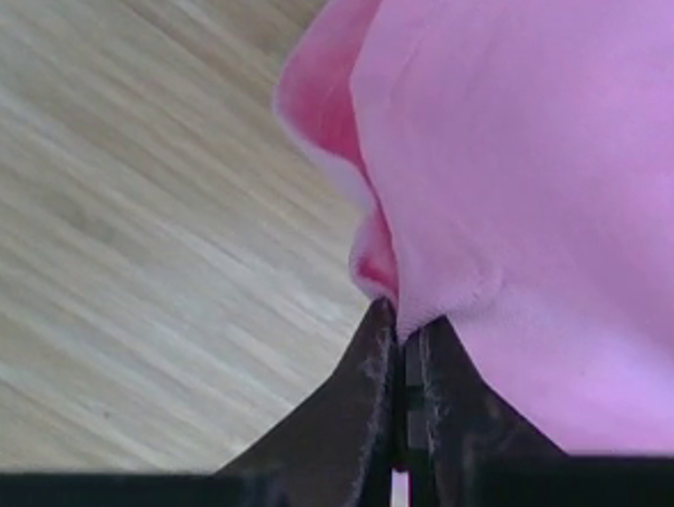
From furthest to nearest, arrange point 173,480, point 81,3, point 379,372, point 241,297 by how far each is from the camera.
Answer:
point 241,297
point 81,3
point 379,372
point 173,480

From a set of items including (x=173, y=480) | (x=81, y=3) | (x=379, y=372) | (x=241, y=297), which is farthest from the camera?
(x=241, y=297)

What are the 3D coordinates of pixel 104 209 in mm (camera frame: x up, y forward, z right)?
(12, 251, -62)

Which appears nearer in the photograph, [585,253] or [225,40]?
[225,40]

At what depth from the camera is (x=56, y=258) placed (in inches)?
10.02

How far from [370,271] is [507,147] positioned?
2.08 inches

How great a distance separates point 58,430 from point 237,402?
5.2cm

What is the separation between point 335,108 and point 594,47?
7.4 centimetres

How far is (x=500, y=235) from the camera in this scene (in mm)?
261

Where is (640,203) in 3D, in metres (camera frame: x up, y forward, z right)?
(0.015, 0.258, 0.090)

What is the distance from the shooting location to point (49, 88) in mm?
239

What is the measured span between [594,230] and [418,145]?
0.06 meters

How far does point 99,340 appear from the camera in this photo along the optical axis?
0.26m

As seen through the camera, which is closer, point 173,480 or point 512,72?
point 173,480

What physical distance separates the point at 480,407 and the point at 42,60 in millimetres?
178

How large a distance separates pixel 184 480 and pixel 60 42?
22.0 centimetres

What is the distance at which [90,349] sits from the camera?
0.866ft

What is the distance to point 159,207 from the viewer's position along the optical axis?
0.825 feet

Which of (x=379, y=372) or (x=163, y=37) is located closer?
(x=379, y=372)

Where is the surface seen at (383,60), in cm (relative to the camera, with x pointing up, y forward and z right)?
(5.2, 24.1, 1.3)

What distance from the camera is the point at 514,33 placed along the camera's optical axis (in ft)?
0.79

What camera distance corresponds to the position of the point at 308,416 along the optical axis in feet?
0.32

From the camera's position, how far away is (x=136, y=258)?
256mm
